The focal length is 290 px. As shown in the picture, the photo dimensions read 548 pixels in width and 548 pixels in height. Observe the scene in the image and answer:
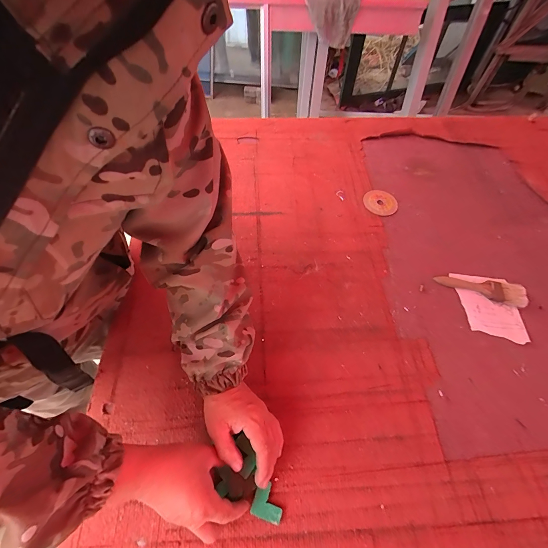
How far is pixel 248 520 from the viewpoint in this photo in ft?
1.256

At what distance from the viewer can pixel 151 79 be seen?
5.97 inches

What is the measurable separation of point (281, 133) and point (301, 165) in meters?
0.147

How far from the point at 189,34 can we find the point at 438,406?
21.79 inches

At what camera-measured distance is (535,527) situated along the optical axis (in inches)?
14.94

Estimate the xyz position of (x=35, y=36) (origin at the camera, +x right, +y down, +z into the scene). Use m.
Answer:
(-0.104, -0.103, 0.126)

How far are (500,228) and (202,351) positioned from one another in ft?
2.234

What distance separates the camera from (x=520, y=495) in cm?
39.7

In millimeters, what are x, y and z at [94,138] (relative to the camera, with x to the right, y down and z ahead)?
(-104, -78, 168)

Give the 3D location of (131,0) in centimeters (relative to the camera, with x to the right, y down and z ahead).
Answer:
(-6.4, -12.2, 12.9)

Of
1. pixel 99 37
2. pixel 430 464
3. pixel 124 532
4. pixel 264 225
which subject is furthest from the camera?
pixel 264 225

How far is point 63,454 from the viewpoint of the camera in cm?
26.7

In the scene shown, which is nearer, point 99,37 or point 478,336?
point 99,37

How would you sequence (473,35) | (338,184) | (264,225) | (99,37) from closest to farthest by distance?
(99,37) → (264,225) → (338,184) → (473,35)

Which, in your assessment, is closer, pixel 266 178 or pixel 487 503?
pixel 487 503

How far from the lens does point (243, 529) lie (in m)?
0.378

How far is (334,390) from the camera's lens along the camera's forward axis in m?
0.470

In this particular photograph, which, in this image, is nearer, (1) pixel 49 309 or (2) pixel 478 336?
(1) pixel 49 309

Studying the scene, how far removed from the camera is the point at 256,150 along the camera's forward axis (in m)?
0.807

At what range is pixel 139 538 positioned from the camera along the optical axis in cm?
37.2

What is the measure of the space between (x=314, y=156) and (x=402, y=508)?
76.1cm

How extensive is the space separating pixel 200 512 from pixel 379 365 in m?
0.333

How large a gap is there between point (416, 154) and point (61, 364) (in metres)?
0.921
